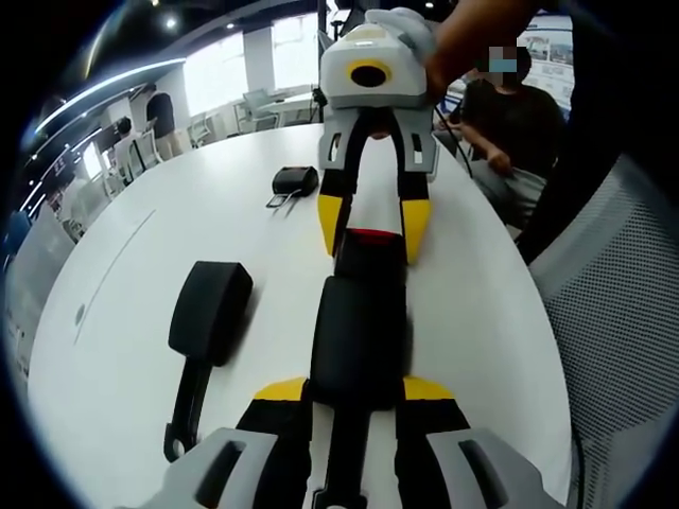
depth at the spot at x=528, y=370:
0.112 m
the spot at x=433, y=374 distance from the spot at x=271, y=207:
0.225 m
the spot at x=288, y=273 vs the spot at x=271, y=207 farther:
The spot at x=271, y=207
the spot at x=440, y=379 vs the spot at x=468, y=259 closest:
The spot at x=440, y=379
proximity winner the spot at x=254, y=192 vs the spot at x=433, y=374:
The spot at x=433, y=374
